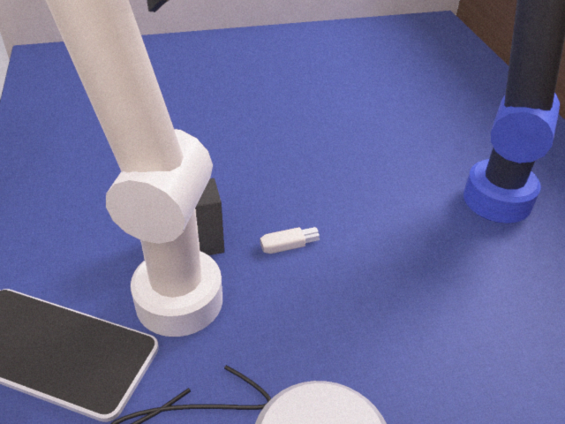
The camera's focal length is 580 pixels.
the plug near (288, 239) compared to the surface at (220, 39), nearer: plug near (288, 239)
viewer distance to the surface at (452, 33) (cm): 90.3
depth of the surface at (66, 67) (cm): 79.8
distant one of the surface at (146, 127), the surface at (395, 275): surface at (395, 275)
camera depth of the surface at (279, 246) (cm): 54.2
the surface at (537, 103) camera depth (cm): 50.7
